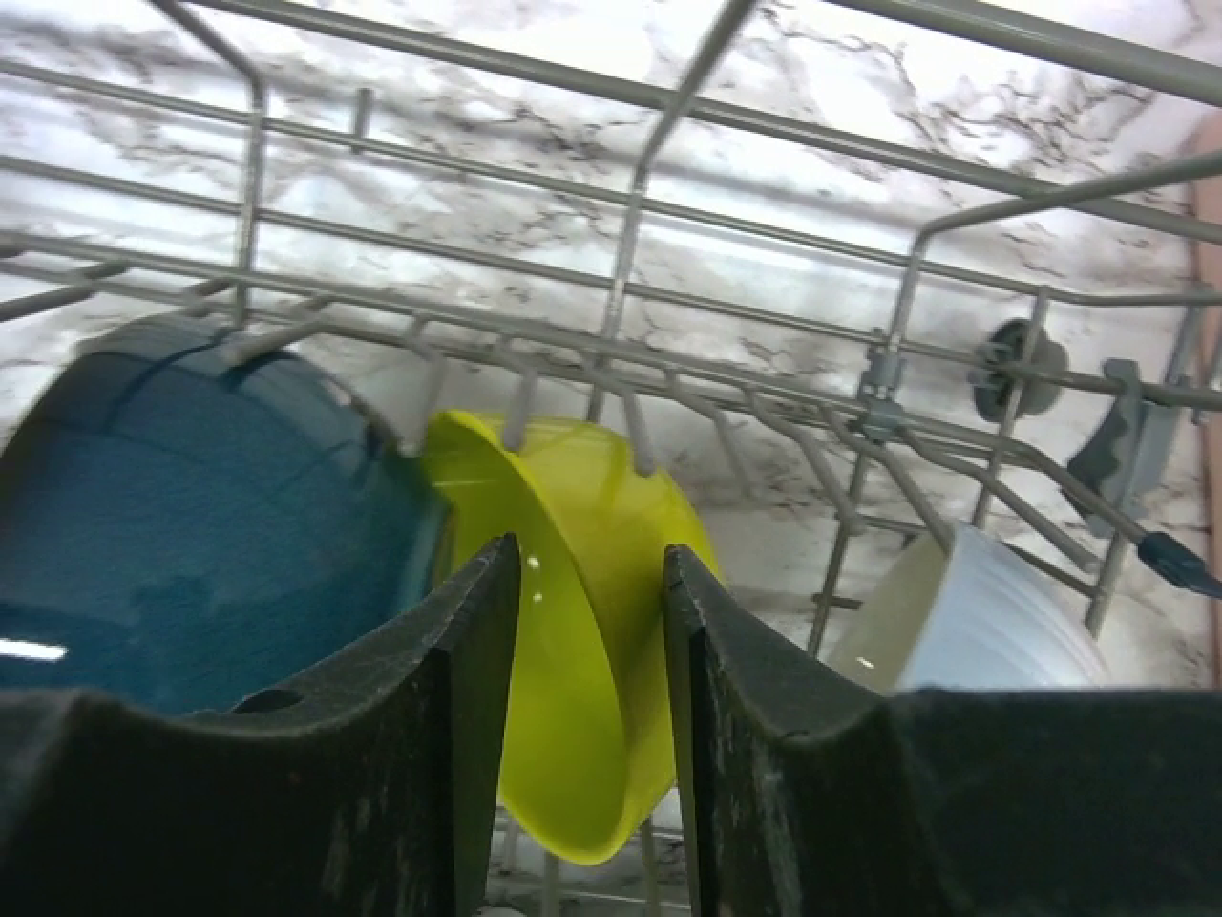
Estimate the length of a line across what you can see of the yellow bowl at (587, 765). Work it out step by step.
True span ≈ 8.7 cm
Edge pixels: (547, 420), (641, 820)
Apparent span = √((641 − 547)² + (820 − 420)²) = 411 px
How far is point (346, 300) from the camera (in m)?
0.260
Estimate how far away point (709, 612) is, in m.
0.104
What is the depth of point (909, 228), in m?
0.269
